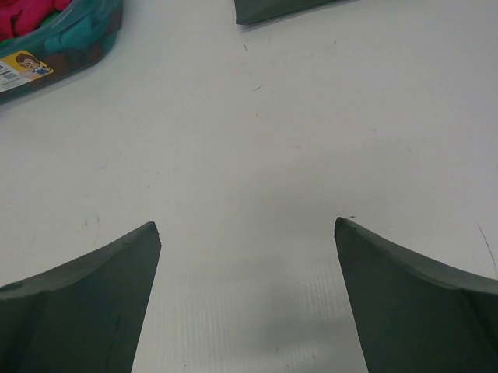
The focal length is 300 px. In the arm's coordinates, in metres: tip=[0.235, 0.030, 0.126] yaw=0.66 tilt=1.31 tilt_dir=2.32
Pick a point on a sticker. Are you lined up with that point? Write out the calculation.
Sticker: at (25, 65)
Where the gripper would land, going straight down: (292, 265)
Offset right in the image ≈ -0.344 m
Offset up in the image ≈ 0.280 m
Image right, in the arm's axes = (cos(yaw), sin(yaw)) = (cos(0.66), sin(0.66)) = (0.790, 0.613)
Image up, in the arm's axes = (-sin(yaw), cos(yaw)) = (-0.613, 0.790)
Move = offset right × image right + offset up × image up = -0.344 × (0.790, 0.613) + 0.280 × (-0.613, 0.790) = (-0.443, 0.010) m
New position = tip + move = (0.235, 0.030) + (-0.443, 0.010) = (-0.208, 0.040) m
Length of the move = √((-0.443)² + 0.010²) = 0.443 m
Lined up (within 0.02 m)? 0.443 ≥ 0.02, so no
